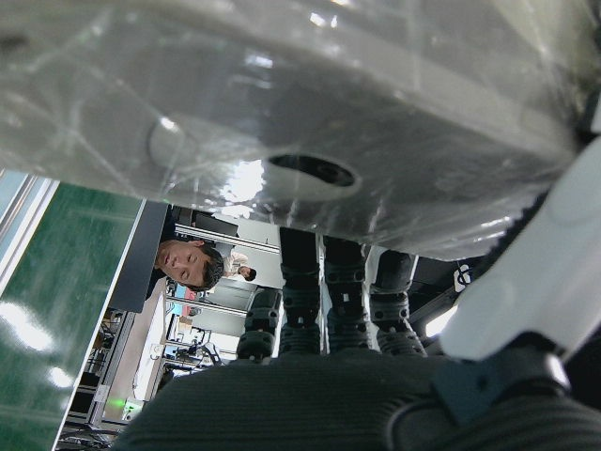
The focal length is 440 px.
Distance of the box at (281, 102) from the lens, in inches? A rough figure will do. 3 in.
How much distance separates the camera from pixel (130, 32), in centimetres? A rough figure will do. 7 cm.
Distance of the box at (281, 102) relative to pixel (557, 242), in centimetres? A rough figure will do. 6 cm.
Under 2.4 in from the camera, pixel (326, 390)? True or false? False.
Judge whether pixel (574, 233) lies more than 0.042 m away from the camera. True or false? True.
